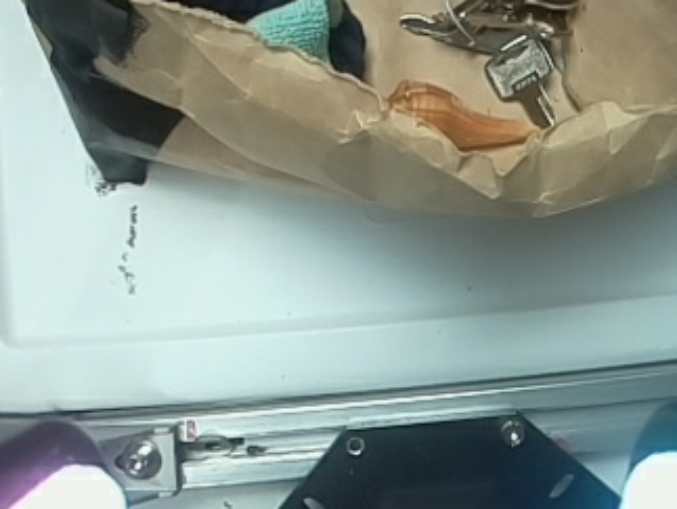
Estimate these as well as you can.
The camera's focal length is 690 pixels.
- Between the keys at column 508, row 15 and pixel column 63, row 210, what's the distance?
- About 20.4 centimetres.
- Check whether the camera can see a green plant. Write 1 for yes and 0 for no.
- 0
